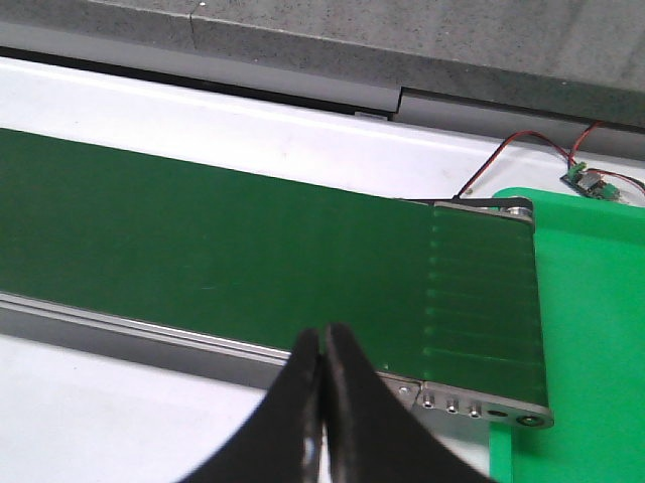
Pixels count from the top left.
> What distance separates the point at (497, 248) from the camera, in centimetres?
37.2 cm
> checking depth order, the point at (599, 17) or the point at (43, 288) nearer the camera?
The point at (43, 288)
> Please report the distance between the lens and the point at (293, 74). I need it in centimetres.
55.3 cm
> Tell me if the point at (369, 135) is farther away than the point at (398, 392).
Yes
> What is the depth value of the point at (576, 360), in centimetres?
38.8 cm
